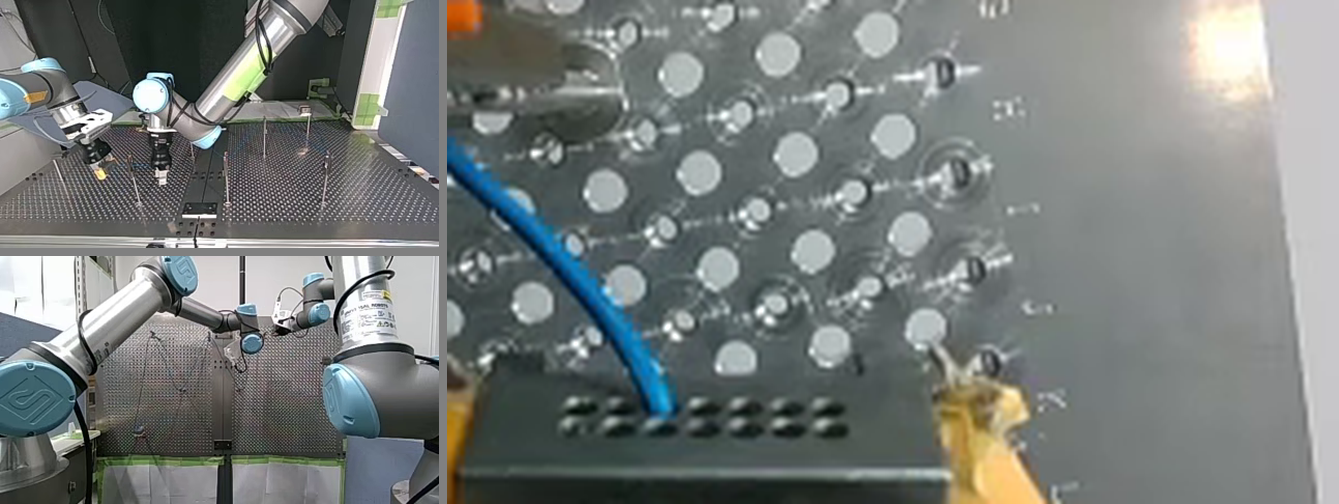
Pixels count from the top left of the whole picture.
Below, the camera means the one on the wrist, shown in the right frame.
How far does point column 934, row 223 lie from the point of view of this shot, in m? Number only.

0.303

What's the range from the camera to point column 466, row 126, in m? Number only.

0.294

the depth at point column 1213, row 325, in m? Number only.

0.313

